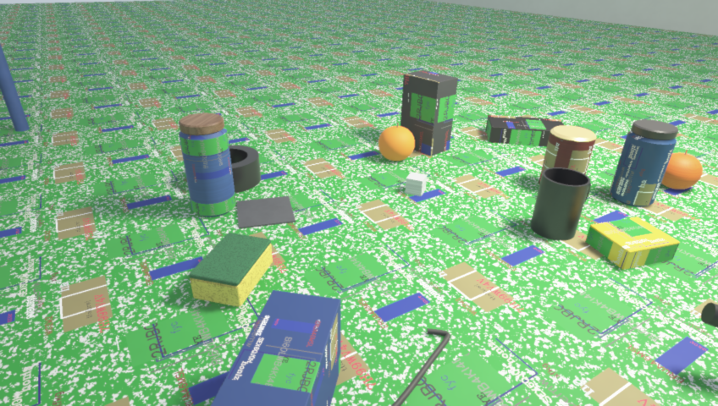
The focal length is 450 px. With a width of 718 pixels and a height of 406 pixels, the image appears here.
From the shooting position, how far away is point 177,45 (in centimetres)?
209.8

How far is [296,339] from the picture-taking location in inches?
14.46

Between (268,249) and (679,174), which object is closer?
(268,249)

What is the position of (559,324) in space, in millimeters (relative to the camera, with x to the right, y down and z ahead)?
(230, 140, 517)

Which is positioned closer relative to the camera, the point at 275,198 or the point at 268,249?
the point at 268,249

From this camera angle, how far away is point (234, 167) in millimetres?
771

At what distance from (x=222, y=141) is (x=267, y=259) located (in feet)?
0.661

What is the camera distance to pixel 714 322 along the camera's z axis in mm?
434

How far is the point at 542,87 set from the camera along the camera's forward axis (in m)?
1.513

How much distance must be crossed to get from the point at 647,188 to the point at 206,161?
71.3cm

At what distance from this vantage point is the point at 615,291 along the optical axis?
0.571 m

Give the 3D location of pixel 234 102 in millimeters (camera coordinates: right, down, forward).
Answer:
(-357, -286, 1283)

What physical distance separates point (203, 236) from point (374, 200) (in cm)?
28.6

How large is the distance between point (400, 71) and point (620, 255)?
123.4 cm

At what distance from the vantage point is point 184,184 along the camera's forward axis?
32.07 inches

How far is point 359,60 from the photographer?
1.862m
